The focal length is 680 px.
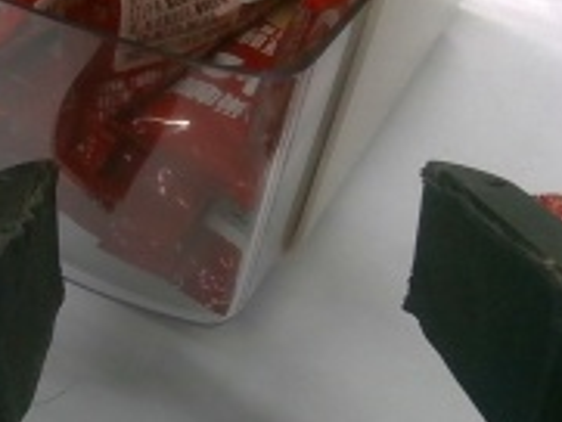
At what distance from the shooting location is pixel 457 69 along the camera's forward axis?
226 mm

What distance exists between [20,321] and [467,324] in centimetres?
5.4

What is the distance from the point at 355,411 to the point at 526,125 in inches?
4.43

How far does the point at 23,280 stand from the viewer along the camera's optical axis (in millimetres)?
74

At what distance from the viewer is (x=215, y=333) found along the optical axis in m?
0.149

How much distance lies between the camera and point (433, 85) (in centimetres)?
21.9

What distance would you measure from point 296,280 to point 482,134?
0.082 metres

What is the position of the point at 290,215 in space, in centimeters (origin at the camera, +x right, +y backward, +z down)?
(0.1, -12.7, 0.1)

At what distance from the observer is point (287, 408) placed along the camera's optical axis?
0.466 feet

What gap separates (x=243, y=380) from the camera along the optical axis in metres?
0.144

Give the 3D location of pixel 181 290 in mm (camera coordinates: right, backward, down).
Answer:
(-17, -116, 14)

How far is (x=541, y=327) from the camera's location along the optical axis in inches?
3.00

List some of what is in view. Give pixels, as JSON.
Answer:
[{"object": "upright clear bin", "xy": [32, 82]}]

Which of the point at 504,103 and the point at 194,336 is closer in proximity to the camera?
the point at 194,336

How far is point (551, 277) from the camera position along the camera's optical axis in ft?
0.245

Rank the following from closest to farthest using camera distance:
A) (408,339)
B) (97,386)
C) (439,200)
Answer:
(439,200) < (97,386) < (408,339)

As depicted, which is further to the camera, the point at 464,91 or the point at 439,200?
the point at 464,91
